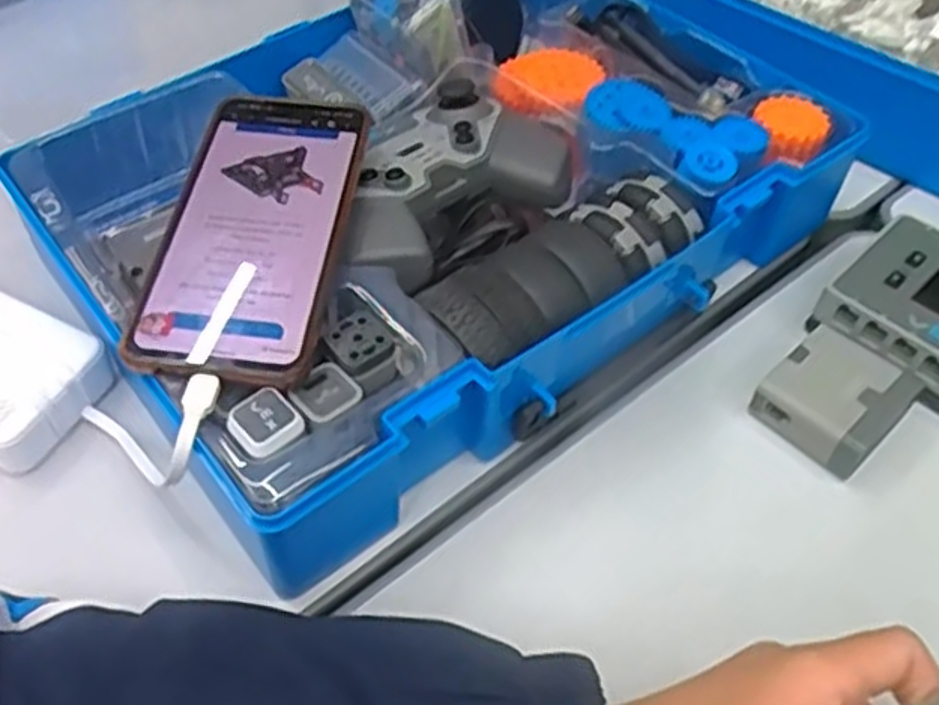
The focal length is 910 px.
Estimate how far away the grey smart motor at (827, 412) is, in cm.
40.7
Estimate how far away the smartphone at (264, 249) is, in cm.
39.5
